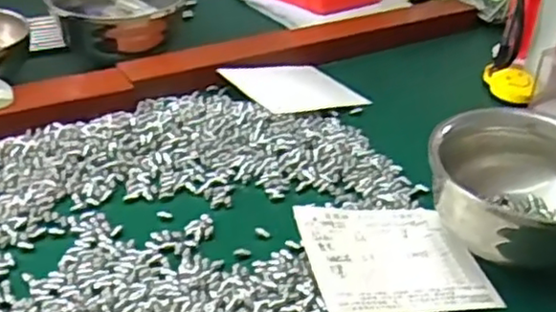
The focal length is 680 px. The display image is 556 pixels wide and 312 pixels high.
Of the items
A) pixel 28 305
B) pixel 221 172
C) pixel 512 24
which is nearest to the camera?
pixel 28 305

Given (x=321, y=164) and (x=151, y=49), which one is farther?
(x=151, y=49)

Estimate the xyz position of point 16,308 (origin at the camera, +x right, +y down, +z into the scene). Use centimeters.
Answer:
(-14.3, 8.4, 37.6)

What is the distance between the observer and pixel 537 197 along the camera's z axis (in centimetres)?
44.7

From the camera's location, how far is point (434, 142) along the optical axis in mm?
415

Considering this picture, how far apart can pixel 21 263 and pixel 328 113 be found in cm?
27.4

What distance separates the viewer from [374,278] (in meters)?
0.39

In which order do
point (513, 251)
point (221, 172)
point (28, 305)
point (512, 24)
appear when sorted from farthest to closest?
1. point (512, 24)
2. point (221, 172)
3. point (513, 251)
4. point (28, 305)

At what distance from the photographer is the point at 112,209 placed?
0.46m

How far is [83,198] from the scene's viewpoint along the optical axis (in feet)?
1.53

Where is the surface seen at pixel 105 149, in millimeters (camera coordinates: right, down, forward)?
(-126, -5, 501)

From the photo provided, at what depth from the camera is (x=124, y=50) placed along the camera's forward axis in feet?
1.98

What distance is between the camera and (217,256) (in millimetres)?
419

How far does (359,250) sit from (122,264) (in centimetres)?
14.3

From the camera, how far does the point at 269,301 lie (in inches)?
15.00

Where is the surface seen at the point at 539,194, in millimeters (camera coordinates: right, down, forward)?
(173, 26, 443)

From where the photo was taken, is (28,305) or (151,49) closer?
(28,305)

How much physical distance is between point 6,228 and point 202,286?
0.14 meters

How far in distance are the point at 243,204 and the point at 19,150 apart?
0.17 m

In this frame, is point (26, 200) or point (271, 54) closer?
point (26, 200)

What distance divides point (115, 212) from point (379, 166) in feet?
0.63

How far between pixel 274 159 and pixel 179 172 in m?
0.07

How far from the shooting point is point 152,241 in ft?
1.41
